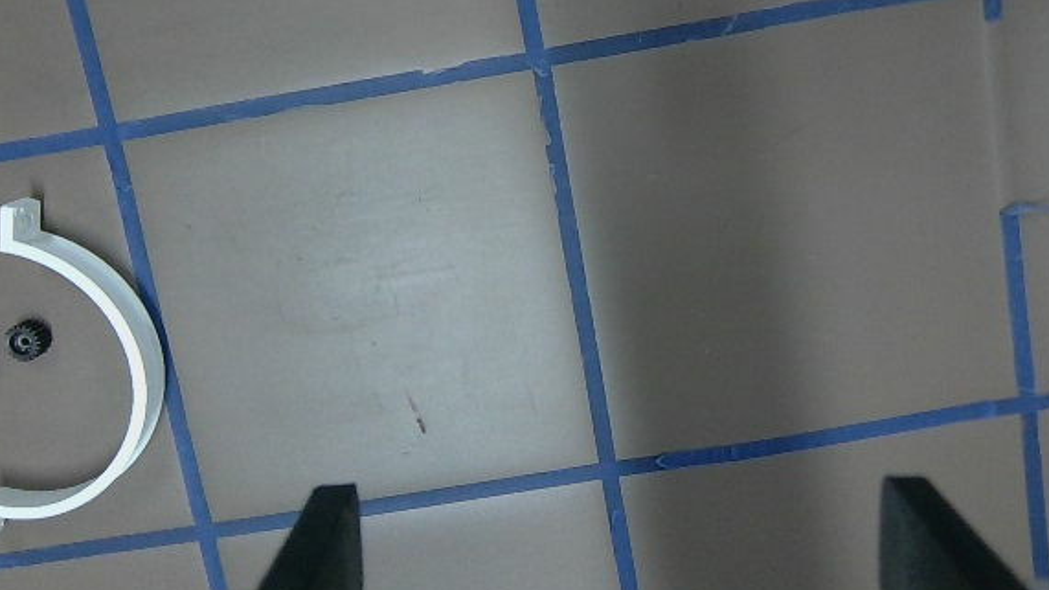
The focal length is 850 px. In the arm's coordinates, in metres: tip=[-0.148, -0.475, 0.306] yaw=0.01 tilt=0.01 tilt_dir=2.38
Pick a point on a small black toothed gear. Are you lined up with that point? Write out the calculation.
Small black toothed gear: at (32, 337)
Spot straight below the gripper: (581, 237)
Offset right in the picture ≈ -0.313 m
Offset up in the picture ≈ -0.051 m
Picture right, in the arm's axes = (cos(yaw), sin(yaw)) = (cos(0.01), sin(0.01)) = (1.000, 0.010)
Picture up, in the arm's axes = (-sin(yaw), cos(yaw)) = (-0.010, 1.000)
Move = offset right × picture right + offset up × picture up = -0.313 × (1.000, 0.010) + (-0.051) × (-0.010, 1.000) = (-0.312, -0.054) m
New position = tip + move = (-0.148, -0.475) + (-0.312, -0.054) = (-0.460, -0.529) m
Distance to move = √((-0.312)² + (-0.054)²) = 0.317 m
Lined up (within 0.02 m)? 0.317 ≥ 0.02, so no
